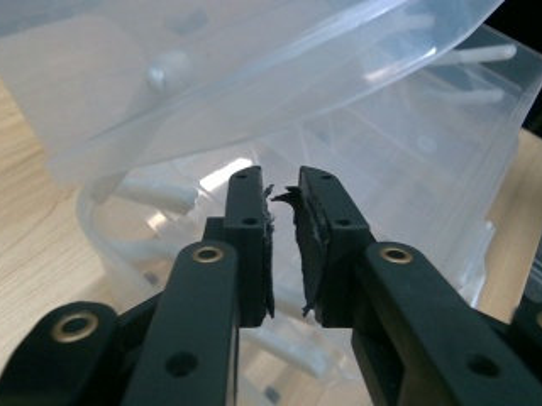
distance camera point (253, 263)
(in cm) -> ~8.4 centimetres
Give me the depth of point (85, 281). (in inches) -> ~10.4 inches
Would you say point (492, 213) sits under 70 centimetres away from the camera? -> Yes
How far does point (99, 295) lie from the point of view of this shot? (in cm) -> ~26.2 centimetres
